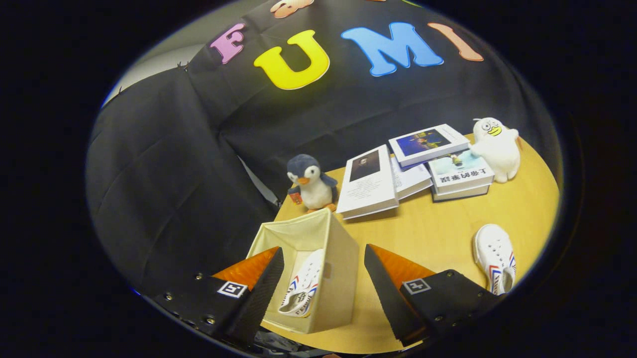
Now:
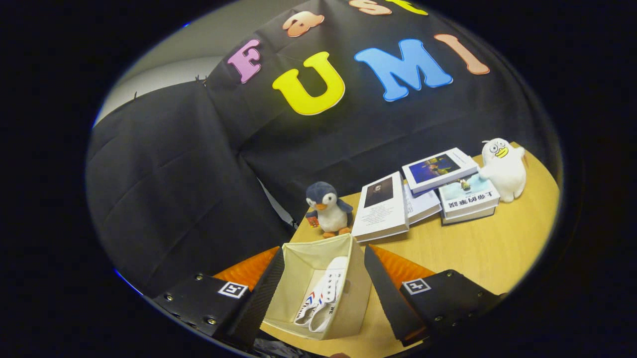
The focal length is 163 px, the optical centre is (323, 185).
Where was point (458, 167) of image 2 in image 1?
[448, 142]
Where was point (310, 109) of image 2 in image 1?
[293, 83]
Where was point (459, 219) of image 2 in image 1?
[451, 195]
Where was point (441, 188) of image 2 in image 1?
[431, 162]
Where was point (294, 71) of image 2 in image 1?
[277, 49]
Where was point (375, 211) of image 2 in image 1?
[361, 185]
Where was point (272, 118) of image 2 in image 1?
[252, 95]
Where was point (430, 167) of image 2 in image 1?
[418, 141]
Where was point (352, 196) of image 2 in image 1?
[337, 171]
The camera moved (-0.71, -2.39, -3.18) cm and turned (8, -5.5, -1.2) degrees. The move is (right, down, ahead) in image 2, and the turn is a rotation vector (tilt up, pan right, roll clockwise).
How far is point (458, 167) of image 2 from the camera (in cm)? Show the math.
In image 1: (448, 142)
Lens distortion: too large to triangulate
Depth ≈ 38.5 cm
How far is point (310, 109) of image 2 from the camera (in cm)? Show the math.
In image 1: (293, 83)
Lens distortion: too large to triangulate
Depth ≈ 73.9 cm
